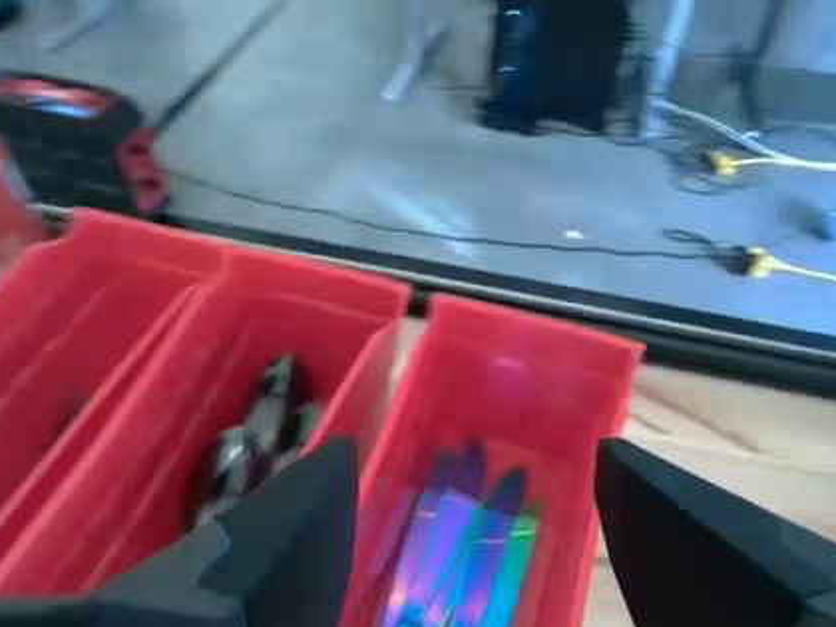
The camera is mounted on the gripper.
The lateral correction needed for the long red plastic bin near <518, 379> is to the right.
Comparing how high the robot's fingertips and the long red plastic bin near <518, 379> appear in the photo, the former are lower.
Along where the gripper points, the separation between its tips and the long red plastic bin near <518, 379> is 0.214 m.
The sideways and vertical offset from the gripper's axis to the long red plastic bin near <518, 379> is 0.039 m right and 0.073 m down.
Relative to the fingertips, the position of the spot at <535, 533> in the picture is lower.
